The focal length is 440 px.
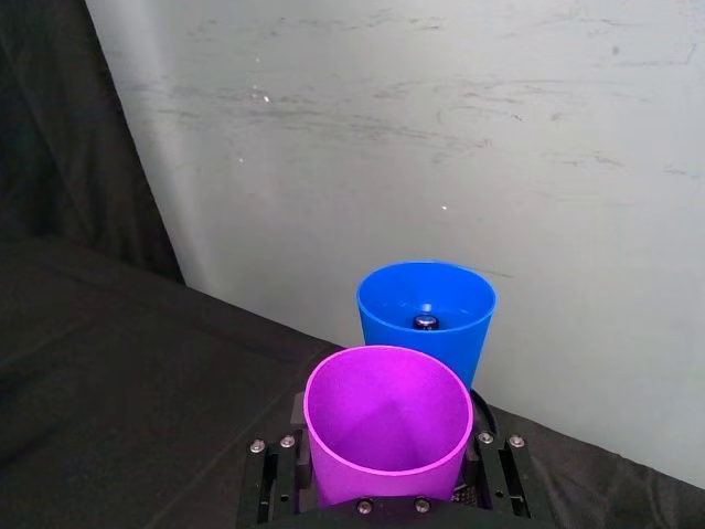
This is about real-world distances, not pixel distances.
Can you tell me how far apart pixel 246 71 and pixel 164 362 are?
19.69 inches

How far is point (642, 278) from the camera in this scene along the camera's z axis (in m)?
0.526

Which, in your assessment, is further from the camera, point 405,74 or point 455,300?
point 405,74

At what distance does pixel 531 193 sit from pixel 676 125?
0.527 ft

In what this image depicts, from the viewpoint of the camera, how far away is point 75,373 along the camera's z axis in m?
0.416

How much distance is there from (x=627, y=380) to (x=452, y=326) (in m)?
0.517

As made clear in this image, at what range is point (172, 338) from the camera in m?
0.459

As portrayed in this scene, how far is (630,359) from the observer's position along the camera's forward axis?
1.908 ft

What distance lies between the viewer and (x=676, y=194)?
0.469 metres

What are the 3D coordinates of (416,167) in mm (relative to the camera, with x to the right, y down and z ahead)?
(91, -139, 622)

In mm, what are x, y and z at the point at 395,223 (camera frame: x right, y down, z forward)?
(68, -64, 686)

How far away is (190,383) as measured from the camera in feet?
1.308

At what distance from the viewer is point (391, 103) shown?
0.599 metres

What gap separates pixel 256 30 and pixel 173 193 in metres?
0.442

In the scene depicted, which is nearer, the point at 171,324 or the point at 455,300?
the point at 455,300

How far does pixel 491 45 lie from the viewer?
0.502 metres

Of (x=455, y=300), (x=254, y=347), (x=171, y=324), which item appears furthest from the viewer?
(x=171, y=324)

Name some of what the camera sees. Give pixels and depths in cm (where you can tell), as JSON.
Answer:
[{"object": "purple cup", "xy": [387, 423]}, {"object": "blue cup", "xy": [428, 314], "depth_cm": 23.1}]
